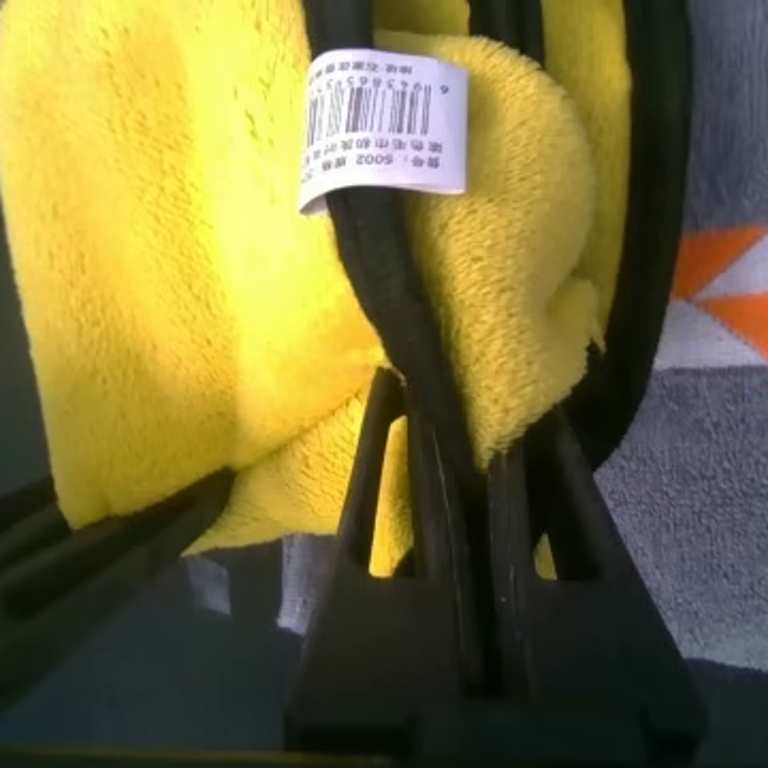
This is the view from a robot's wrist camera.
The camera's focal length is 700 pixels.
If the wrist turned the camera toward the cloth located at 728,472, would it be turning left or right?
Right
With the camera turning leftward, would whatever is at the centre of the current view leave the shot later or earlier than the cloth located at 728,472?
Later
